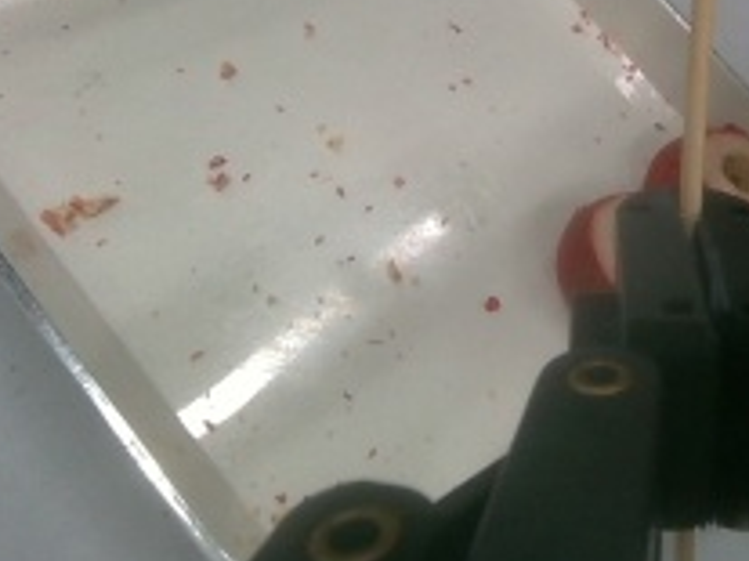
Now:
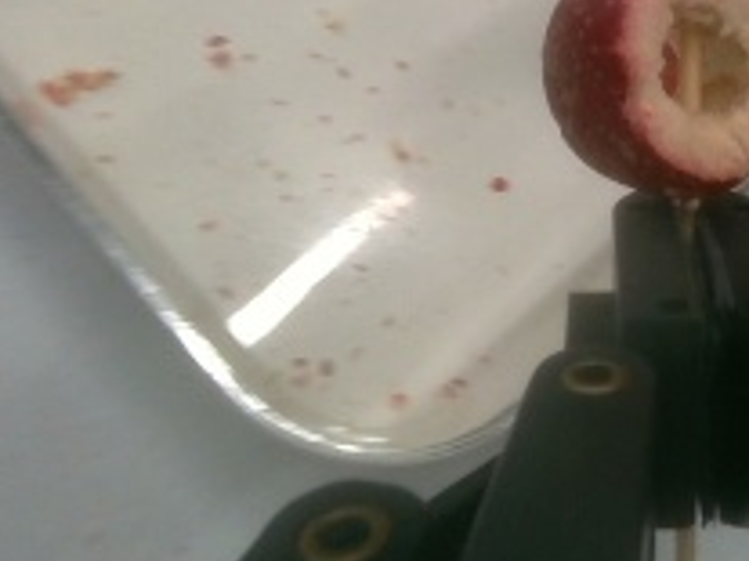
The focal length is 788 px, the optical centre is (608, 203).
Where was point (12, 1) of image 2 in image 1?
[21, 128]
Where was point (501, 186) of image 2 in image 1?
[493, 306]
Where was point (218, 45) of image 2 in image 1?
[219, 166]
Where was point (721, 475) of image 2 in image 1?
on the gripper
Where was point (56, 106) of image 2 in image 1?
[54, 235]
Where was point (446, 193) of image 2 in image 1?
[437, 315]
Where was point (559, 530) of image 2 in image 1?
on the gripper
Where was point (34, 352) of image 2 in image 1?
[16, 491]
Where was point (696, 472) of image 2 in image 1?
on the gripper
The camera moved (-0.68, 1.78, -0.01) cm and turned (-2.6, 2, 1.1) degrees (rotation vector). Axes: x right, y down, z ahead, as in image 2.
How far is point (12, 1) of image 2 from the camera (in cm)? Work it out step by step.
Match in image 1: (21, 128)
Lens distortion: small
With the camera's turn undone = (21, 128) rotated by (2.6, -2, -1.1) degrees = (-28, 101)
Disparity in y = 101 − 1 = 100 px
Pixels from centre = 101 − 203 = -102 px
Depth = (focal length × move down − pixels from centre × move ahead) ÷ disparity = (788 × 1.78 − (-102) × (-0.01)) ÷ 100 = (1402.64 − 1.02) ÷ 100 = 1401.62 ÷ 100 = 14.0 cm
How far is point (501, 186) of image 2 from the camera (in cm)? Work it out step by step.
Match in image 1: (493, 306)
Lens distortion: small
With the camera's turn undone = (493, 306) rotated by (2.6, -2, -1.1) degrees = (467, 273)
Disparity in y = 273 − 186 = 87 px
Pixels from centre = 273 − 203 = 70 px
Depth = (focal length × move down − pixels from centre × move ahead) ÷ disparity = (788 × 1.78 − 70 × (-0.01)) ÷ 87 = (1402.64 − (-0.7)) ÷ 87 = 1403.34 ÷ 87 = 16.1 cm
